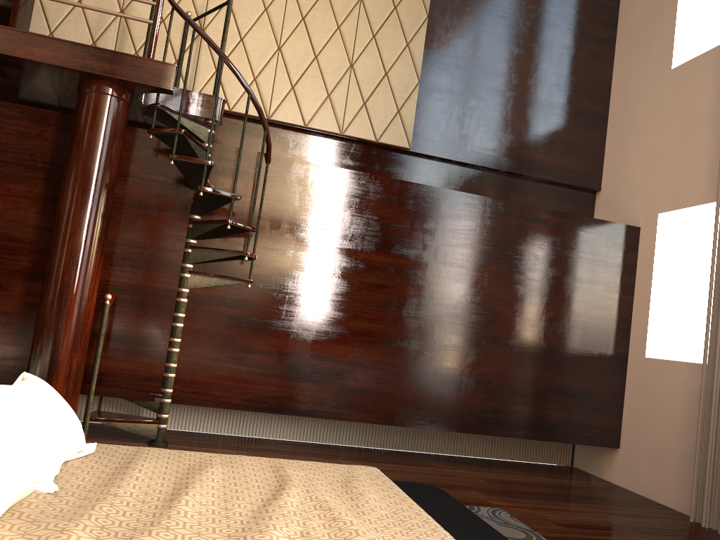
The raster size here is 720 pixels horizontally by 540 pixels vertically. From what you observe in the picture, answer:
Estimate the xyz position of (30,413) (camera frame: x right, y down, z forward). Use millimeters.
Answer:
(-925, 404, 1751)

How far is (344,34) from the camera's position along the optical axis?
16.9 ft

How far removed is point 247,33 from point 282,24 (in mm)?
297

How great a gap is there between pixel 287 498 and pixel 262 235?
8.77ft

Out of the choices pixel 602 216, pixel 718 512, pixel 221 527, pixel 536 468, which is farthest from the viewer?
pixel 602 216

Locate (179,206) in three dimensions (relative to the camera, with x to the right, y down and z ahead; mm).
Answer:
(-1219, -430, 4216)

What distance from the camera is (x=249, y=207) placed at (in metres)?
4.33

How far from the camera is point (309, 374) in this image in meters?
4.36

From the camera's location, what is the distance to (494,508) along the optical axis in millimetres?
3644

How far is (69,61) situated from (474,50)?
3.33 m

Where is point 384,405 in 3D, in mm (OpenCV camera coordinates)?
(174, 972, 4478)

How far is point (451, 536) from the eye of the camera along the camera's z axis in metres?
1.80

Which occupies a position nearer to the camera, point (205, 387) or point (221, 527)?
point (221, 527)

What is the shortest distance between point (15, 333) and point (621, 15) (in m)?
5.70

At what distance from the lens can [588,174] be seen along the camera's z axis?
18.6 feet

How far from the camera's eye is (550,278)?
4.86m

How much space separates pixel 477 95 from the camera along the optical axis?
17.9 feet

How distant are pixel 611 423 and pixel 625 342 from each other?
0.65 meters

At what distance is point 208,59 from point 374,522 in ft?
13.4

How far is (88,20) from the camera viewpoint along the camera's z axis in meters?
4.68

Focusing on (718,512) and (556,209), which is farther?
(556,209)

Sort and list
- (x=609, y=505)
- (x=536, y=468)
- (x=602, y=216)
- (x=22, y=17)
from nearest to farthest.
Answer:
(x=609, y=505), (x=22, y=17), (x=536, y=468), (x=602, y=216)

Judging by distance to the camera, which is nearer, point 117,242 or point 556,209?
point 117,242
